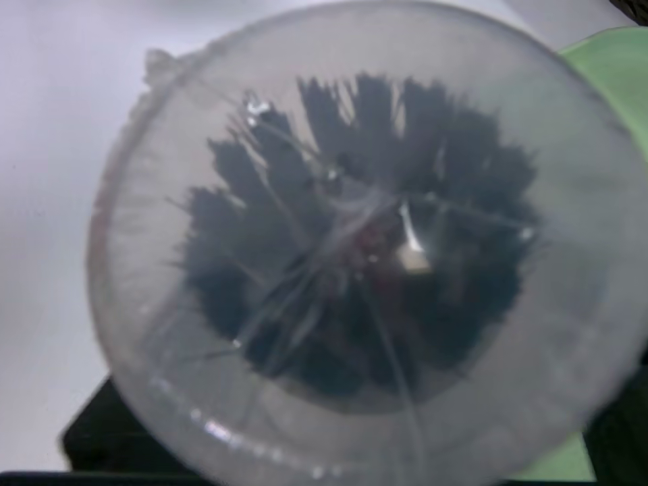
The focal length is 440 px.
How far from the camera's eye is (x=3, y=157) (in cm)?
25.0

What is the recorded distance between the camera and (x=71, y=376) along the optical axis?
191 mm

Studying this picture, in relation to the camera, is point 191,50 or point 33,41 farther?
point 33,41

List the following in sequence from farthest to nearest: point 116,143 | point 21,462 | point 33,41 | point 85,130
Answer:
1. point 33,41
2. point 85,130
3. point 116,143
4. point 21,462

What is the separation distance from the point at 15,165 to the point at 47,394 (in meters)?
0.130

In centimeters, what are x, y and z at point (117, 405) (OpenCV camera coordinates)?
(-3.1, 2.4, 6.7)

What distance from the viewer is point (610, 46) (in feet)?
0.695

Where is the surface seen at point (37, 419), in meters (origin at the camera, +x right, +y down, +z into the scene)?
(-0.117, 0.072, 0.185)

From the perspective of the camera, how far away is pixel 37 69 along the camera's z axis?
27.6 centimetres

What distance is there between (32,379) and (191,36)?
0.203 metres

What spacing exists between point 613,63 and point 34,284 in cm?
30.2

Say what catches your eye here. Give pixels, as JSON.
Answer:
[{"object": "clear cap", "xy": [377, 250]}]

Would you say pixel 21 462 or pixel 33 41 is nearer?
pixel 21 462

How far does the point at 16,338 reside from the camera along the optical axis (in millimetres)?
202

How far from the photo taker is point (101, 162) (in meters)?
0.238

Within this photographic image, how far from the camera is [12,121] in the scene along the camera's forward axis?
0.261 meters

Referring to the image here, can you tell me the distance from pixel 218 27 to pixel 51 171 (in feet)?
0.413

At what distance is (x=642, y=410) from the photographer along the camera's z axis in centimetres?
6.0
